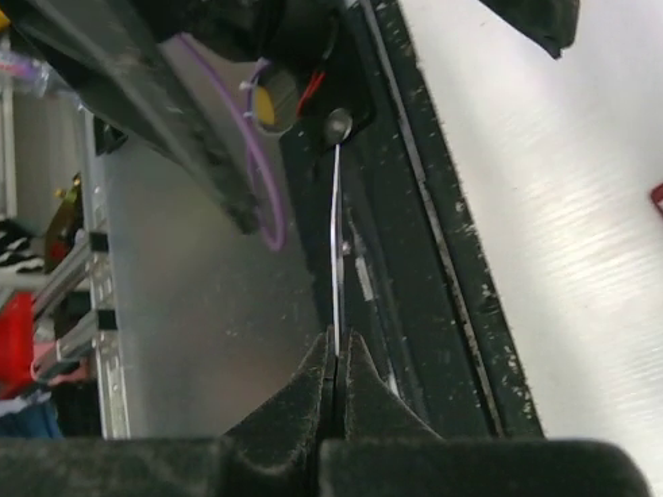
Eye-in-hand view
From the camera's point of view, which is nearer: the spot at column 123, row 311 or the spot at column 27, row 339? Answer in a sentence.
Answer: The spot at column 123, row 311 sits closer.
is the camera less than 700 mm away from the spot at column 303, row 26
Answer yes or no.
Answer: Yes.
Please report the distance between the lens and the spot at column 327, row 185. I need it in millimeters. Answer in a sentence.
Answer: The camera is 449 mm from the spot at column 327, row 185.
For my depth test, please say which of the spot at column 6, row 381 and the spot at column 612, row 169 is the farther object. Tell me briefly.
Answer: Looks like the spot at column 6, row 381.
